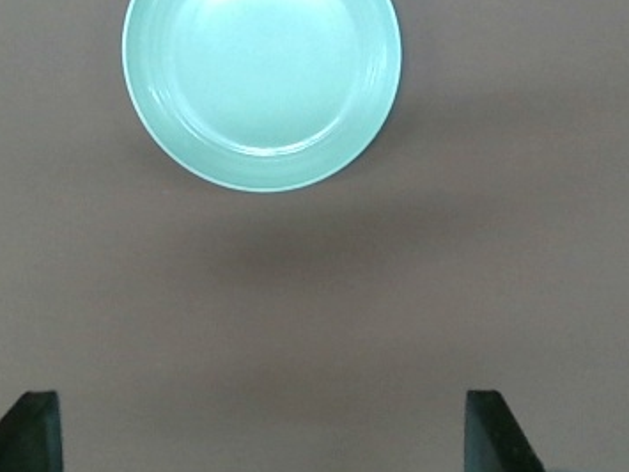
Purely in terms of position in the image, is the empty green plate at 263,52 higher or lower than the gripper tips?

higher

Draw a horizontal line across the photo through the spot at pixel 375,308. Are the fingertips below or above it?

below

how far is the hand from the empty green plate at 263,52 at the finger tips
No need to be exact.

roughly 36cm

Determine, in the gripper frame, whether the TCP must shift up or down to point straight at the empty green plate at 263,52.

up

